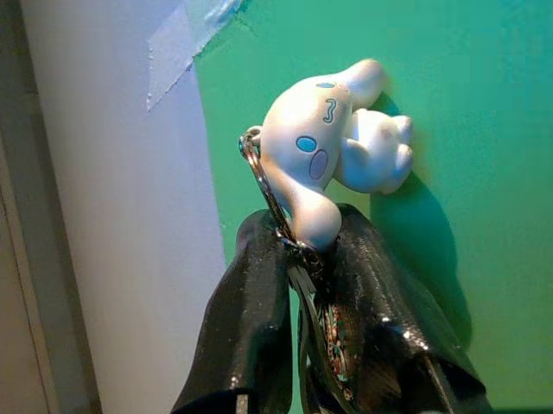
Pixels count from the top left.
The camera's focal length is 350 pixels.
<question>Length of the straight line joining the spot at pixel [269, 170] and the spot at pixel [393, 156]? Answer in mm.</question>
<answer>31 mm</answer>
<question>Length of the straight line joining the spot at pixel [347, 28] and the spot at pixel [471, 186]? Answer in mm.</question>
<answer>60 mm</answer>
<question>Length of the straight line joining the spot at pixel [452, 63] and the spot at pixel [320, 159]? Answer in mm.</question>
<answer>43 mm</answer>
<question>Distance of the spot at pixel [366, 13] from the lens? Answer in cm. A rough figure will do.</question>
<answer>10 cm</answer>
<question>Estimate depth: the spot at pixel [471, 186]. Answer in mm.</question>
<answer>88 mm</answer>
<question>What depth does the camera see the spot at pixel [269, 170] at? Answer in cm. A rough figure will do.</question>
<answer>8 cm</answer>
